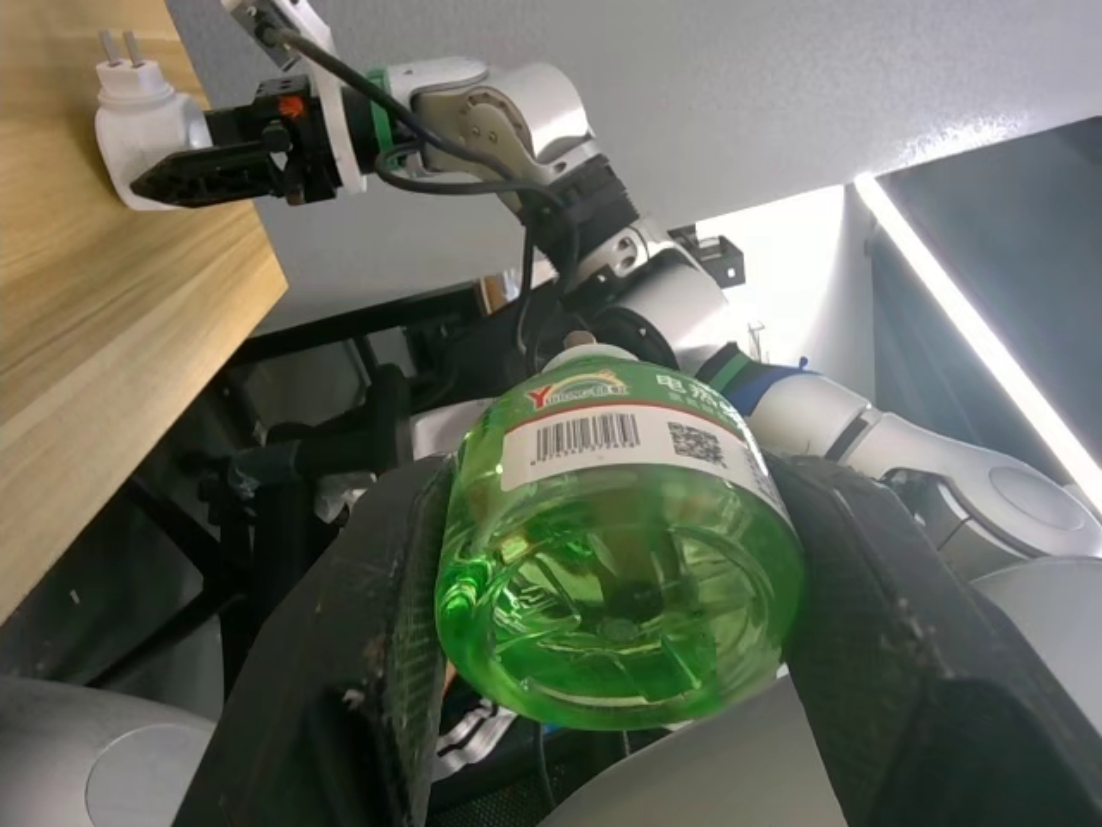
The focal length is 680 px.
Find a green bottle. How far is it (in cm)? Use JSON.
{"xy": [622, 567], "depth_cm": 7.5}
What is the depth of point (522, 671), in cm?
8.3
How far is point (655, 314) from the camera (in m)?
0.344
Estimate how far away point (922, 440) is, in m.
0.302
